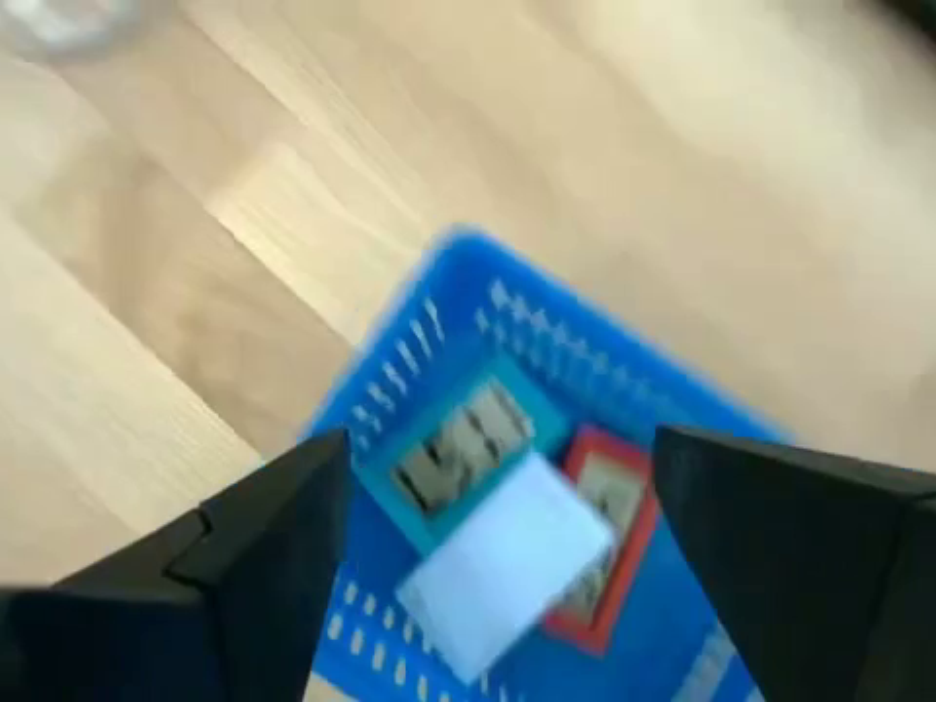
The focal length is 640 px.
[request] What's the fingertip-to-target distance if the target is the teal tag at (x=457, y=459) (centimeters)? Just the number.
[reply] 9.7
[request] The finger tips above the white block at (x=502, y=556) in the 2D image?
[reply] yes
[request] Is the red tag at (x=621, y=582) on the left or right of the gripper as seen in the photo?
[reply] right
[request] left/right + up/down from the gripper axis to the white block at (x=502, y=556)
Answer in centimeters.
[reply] 0.4 to the right; 6.6 down
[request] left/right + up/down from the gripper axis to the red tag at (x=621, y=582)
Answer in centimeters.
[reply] 4.4 to the right; 8.4 down
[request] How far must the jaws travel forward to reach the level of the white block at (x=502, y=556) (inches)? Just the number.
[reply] 2.2
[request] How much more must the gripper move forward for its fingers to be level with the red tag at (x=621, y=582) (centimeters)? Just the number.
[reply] 6.7
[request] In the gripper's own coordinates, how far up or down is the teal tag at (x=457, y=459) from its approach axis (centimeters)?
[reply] 4.9 down
